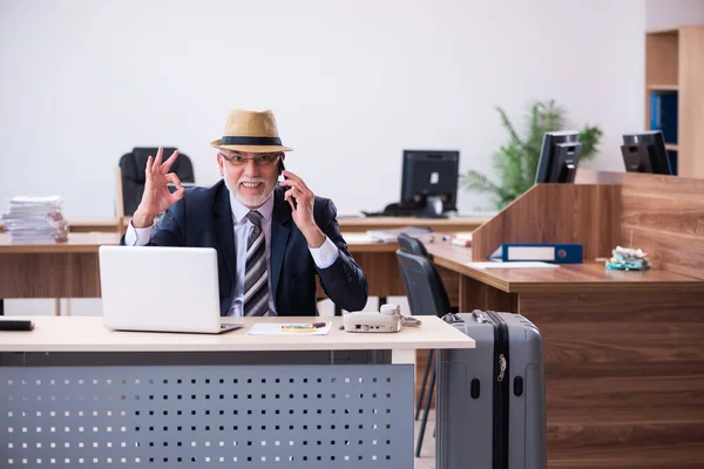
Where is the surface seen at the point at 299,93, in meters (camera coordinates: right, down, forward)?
(-0.46, -1.24, 9.33)

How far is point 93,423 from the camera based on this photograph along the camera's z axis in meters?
2.84

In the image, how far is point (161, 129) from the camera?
9.20 metres

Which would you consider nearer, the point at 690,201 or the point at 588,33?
the point at 690,201

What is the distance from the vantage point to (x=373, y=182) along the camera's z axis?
9.48 metres

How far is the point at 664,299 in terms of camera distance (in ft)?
13.7

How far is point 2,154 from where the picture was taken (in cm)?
917

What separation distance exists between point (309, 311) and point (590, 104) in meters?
6.71

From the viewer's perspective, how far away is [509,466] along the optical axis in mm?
3033

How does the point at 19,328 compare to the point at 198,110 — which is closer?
the point at 19,328

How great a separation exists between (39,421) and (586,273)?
237cm

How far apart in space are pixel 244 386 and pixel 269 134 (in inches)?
38.2

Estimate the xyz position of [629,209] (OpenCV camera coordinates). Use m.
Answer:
(1.28, -0.12, 4.89)

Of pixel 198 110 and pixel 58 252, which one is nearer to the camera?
pixel 58 252

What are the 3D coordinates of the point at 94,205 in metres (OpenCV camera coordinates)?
(-2.23, -0.25, 9.22)

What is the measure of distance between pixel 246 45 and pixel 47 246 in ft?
13.5

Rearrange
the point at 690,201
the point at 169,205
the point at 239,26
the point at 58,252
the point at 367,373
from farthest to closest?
the point at 239,26
the point at 58,252
the point at 690,201
the point at 169,205
the point at 367,373

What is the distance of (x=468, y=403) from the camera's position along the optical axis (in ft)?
9.80

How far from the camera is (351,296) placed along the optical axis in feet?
11.3

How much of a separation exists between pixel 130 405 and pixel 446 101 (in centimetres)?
702

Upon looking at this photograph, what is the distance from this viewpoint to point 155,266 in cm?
279

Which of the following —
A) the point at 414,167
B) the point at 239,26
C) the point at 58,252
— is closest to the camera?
the point at 58,252

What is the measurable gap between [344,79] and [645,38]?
2598 mm
